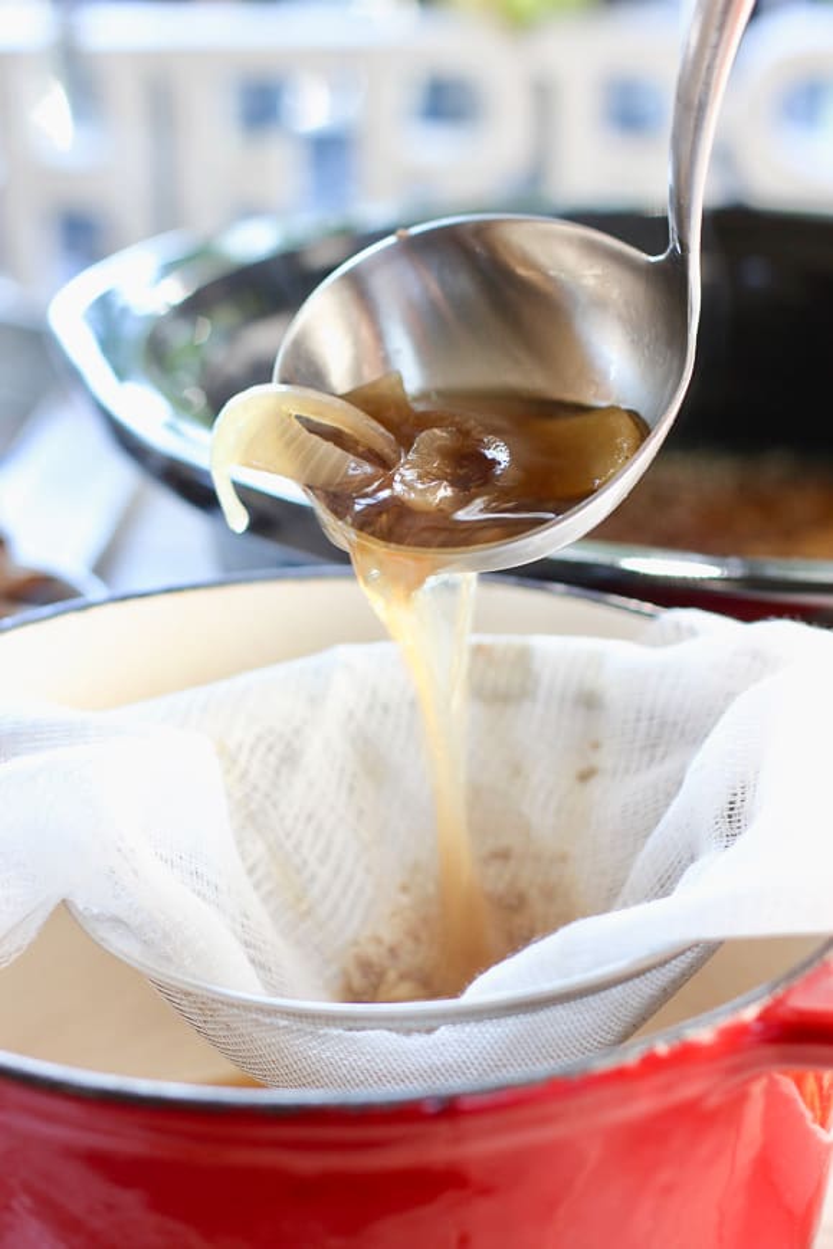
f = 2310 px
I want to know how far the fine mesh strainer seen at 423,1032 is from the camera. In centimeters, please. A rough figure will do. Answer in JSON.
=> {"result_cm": 50}
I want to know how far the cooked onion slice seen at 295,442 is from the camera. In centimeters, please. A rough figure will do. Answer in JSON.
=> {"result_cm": 58}
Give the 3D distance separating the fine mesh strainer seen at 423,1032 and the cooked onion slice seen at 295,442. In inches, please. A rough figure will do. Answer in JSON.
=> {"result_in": 6}
